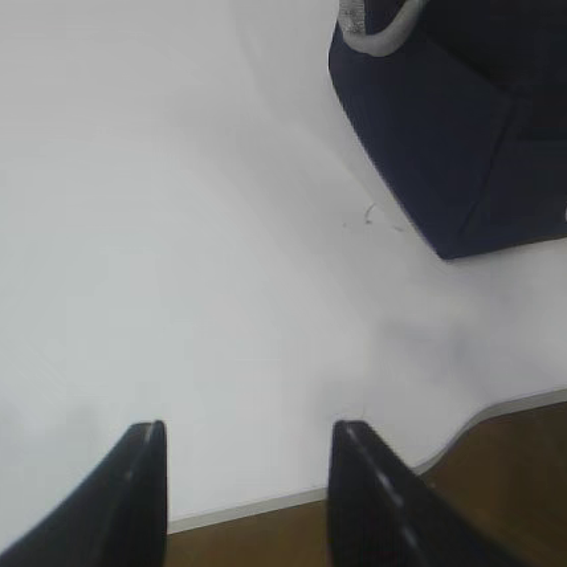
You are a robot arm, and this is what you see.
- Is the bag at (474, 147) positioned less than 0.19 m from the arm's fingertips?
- nope
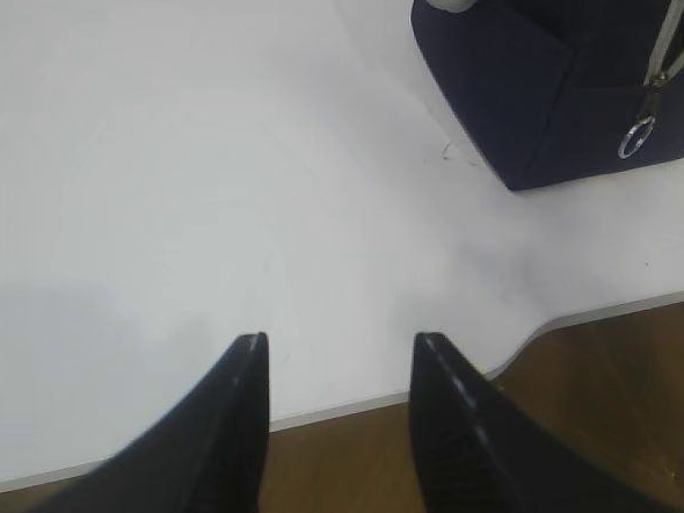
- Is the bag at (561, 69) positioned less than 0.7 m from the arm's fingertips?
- yep
